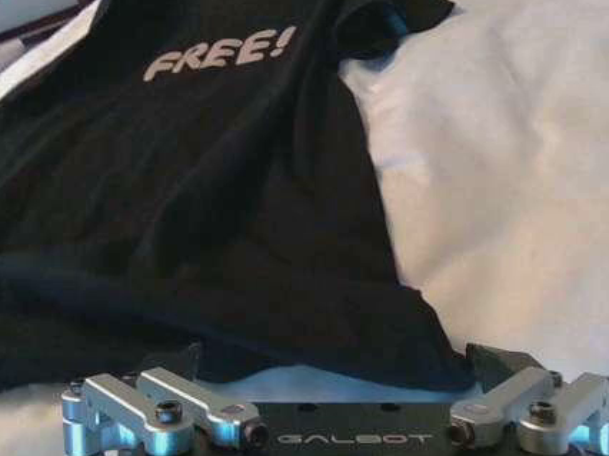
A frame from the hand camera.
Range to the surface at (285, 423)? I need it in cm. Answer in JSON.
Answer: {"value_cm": 13.3}
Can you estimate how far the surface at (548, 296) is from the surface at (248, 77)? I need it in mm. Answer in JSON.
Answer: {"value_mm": 339}
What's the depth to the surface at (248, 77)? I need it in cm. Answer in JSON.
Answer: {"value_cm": 48.9}
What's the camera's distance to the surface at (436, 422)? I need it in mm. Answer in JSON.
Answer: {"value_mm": 133}
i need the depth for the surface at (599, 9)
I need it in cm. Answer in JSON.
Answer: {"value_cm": 35.7}
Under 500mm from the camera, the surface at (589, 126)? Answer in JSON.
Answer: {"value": true}
